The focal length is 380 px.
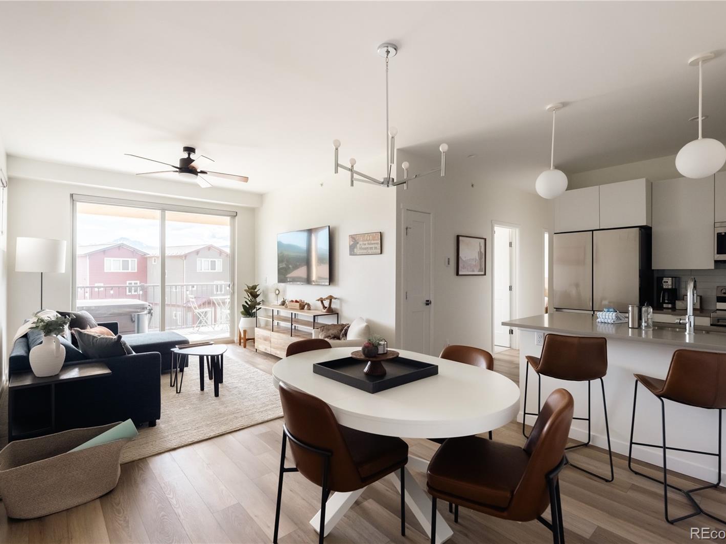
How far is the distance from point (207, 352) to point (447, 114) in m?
3.27

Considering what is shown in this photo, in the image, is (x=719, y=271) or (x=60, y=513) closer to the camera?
(x=60, y=513)

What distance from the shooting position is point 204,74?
2.69 metres

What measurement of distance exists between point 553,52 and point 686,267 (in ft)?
10.2

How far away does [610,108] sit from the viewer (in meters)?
3.19

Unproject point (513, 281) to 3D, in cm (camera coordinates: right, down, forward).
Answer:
(245, 15, 621)

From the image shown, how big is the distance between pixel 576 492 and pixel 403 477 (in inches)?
46.0

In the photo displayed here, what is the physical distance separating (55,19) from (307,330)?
14.1 ft

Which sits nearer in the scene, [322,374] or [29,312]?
[322,374]

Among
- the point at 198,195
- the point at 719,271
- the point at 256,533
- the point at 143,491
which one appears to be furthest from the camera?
the point at 198,195

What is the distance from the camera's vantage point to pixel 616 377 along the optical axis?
9.19 ft

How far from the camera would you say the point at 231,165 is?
5.09 meters

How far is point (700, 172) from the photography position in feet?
7.45

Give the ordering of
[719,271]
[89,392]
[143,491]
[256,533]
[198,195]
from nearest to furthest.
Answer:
[256,533], [143,491], [89,392], [719,271], [198,195]

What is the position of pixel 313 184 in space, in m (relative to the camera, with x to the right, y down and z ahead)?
(-0.74, -1.32, 5.73)

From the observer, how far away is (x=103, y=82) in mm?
2805

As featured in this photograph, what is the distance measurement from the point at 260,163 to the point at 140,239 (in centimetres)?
259

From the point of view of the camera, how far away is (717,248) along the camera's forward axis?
12.5 feet

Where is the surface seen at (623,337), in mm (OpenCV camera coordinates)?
(1737, 434, 2539)

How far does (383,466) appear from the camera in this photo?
1.68 m

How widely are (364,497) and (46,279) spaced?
5.25m

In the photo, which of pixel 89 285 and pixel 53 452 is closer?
pixel 53 452

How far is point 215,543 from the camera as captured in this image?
1846 millimetres
